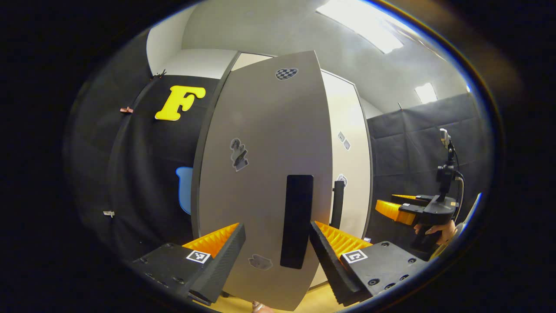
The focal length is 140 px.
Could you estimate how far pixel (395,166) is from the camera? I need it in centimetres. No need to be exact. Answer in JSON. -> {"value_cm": 84}
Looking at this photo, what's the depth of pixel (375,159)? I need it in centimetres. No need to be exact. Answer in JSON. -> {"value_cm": 101}
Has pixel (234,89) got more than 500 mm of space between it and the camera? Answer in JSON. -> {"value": false}
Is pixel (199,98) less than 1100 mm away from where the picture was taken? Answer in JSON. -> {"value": true}
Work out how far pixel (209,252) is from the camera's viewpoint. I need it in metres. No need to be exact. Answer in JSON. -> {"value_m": 0.08}
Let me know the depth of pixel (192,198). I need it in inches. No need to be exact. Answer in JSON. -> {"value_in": 10}
